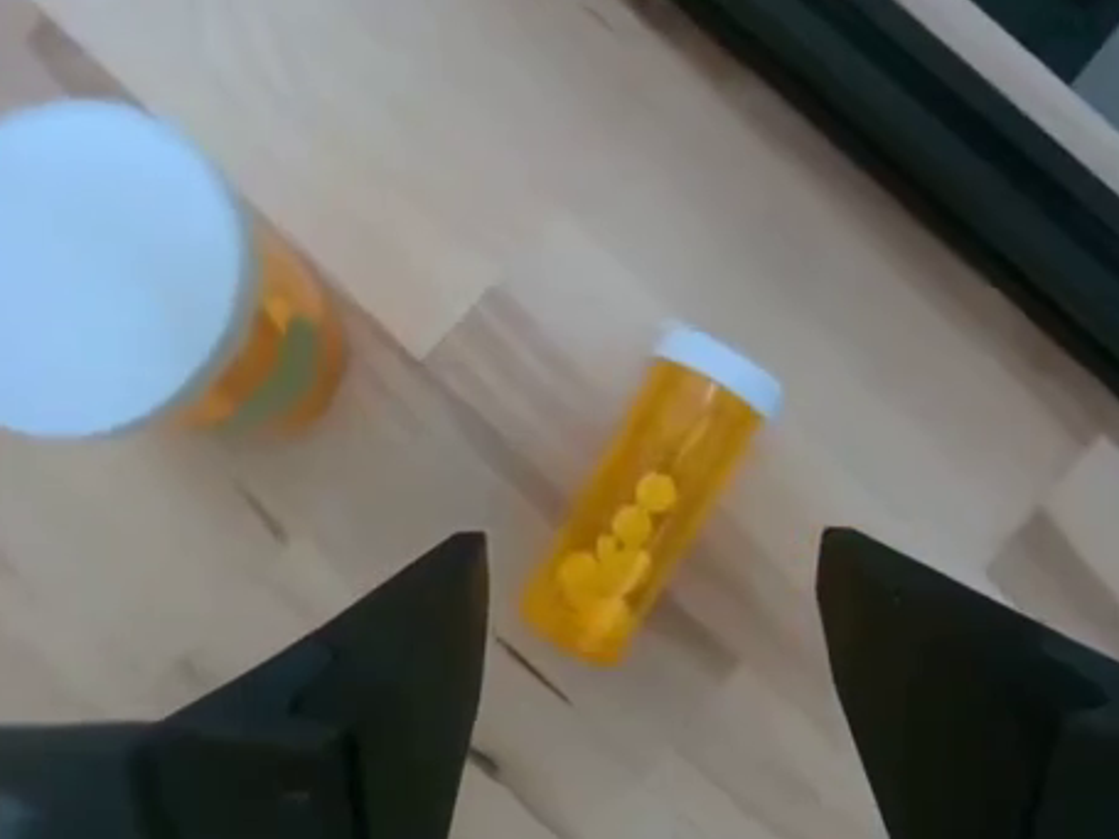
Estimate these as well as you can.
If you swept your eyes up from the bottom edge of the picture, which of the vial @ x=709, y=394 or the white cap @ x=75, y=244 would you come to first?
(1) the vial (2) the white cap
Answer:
(1) the vial
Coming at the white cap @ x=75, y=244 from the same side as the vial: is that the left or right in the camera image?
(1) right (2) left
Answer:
(1) right
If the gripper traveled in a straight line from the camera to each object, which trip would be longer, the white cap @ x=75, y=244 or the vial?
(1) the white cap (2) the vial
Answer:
(2) the vial
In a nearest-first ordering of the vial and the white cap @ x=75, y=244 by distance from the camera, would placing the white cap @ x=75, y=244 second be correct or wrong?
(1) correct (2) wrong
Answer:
(2) wrong
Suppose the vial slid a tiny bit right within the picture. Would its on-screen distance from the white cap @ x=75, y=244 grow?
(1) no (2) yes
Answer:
(2) yes
